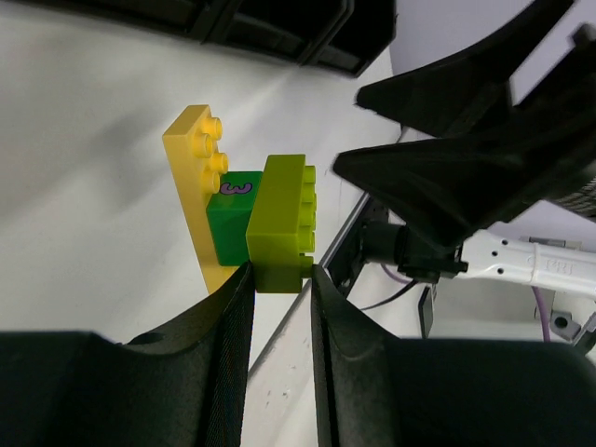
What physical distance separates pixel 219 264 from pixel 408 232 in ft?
1.225

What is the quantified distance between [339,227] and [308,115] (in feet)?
0.545

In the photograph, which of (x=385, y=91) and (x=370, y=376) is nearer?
(x=370, y=376)

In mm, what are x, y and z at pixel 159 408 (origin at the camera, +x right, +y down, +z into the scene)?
(-21, 28, 55)

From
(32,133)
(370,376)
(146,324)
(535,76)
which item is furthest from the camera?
(535,76)

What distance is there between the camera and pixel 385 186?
0.622 feet

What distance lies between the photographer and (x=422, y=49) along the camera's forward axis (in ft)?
1.929

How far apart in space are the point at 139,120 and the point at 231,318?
0.654 feet

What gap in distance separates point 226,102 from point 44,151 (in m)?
0.149

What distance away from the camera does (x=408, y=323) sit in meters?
0.864

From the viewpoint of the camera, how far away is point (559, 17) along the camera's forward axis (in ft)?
0.570

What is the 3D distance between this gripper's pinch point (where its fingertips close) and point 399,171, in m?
0.078

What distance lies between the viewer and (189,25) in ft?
0.766

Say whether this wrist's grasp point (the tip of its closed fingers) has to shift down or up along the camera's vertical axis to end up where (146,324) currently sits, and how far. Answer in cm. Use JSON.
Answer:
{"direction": "down", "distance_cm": 5.5}

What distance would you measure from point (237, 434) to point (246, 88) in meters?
0.289

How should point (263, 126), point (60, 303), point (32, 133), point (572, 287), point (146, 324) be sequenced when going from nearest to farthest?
1. point (32, 133)
2. point (60, 303)
3. point (146, 324)
4. point (263, 126)
5. point (572, 287)

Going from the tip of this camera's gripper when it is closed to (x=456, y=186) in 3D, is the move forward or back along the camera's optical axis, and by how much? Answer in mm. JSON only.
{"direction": "forward", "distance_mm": 24}

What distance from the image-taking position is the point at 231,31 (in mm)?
258

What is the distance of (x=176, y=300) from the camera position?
287 mm

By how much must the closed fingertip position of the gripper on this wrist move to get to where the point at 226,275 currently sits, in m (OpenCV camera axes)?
(-0.025, 0.004, 0.011)

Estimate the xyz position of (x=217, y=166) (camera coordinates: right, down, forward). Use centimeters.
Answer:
(-3.2, -2.4, 14.7)

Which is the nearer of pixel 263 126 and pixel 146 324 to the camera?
pixel 146 324

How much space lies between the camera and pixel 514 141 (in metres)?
0.143

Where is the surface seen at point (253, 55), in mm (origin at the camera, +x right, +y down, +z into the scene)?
(-39, -155, 329)

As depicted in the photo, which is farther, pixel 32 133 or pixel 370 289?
pixel 370 289

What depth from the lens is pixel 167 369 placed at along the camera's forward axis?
0.050 metres

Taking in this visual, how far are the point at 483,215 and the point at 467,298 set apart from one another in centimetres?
102.9
